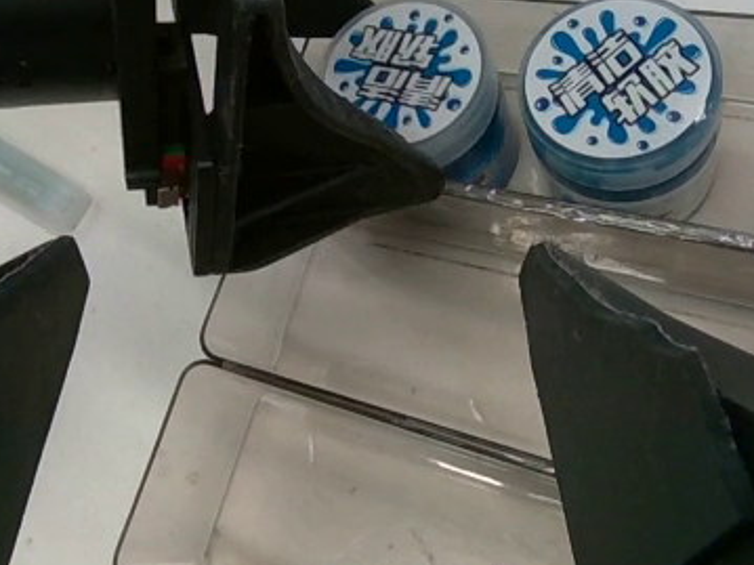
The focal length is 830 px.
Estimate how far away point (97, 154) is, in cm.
42.6
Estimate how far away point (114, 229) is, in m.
0.40
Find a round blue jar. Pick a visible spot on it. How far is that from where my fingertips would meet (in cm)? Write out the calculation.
Where the fingertips would meet: pixel (301, 263), depth: about 14.9 cm
Round blue jar: pixel (412, 64), depth: about 29.5 cm
Forward = object depth - fingertip depth = 29.5 - 14.9 = 14.6 cm
Right of the fingertips: about 3.3 cm
Down from the fingertips: about -5.5 cm
Distance = sqrt(forward^2 + right^2 + down^2) = sqrt(14.6^2 + 3.3^2 + (-5.5)^2) = 15.9 cm
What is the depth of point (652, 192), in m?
0.27
